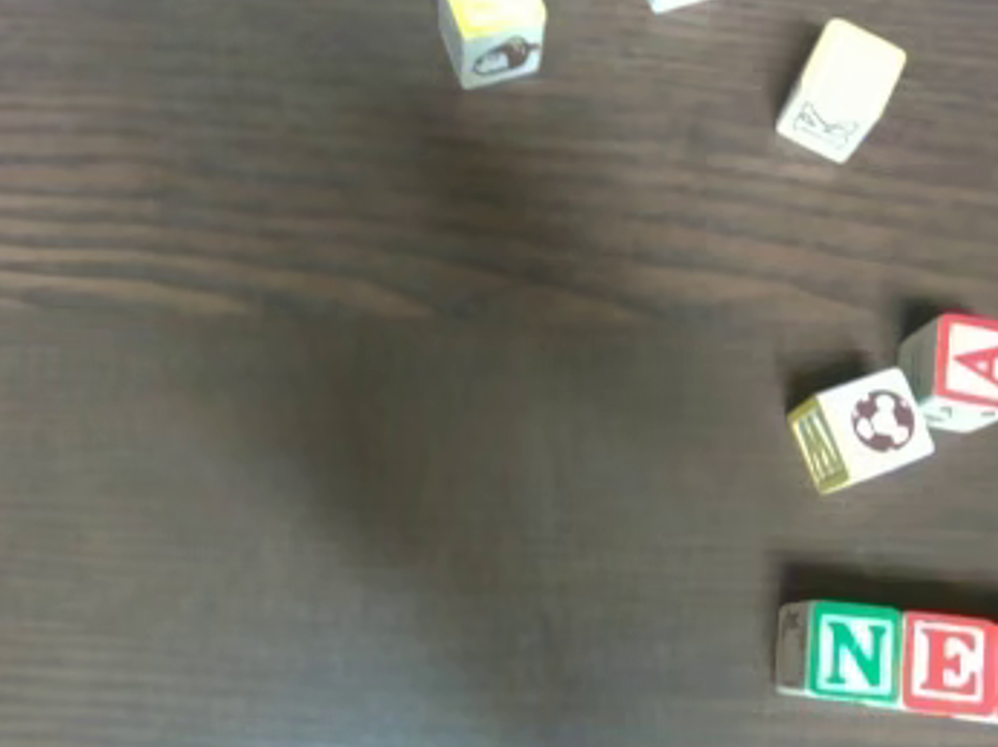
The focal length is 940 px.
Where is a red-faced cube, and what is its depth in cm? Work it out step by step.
Position in the image: (961, 353)
Edges: (963, 315), (963, 431)
Span in pixels = 431 − 315 = 116 px
True span ≈ 3.9 cm
Distance = focal length × true span ÷ span in pixels = 940 × 3.9 ÷ 116 = 31.6 cm
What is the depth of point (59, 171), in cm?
32.7
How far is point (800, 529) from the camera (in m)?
0.323
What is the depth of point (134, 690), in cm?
29.9
